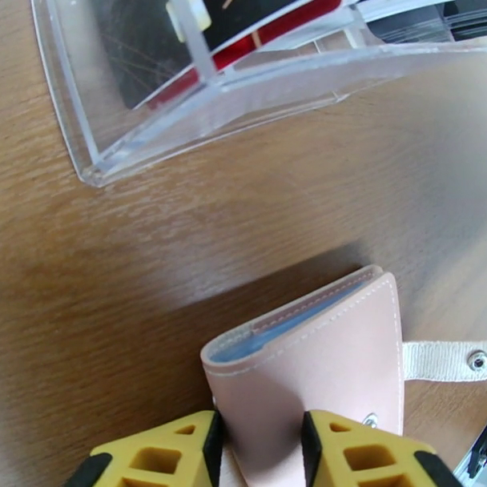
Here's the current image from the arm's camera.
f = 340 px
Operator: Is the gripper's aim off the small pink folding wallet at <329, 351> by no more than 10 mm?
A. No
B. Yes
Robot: A. No
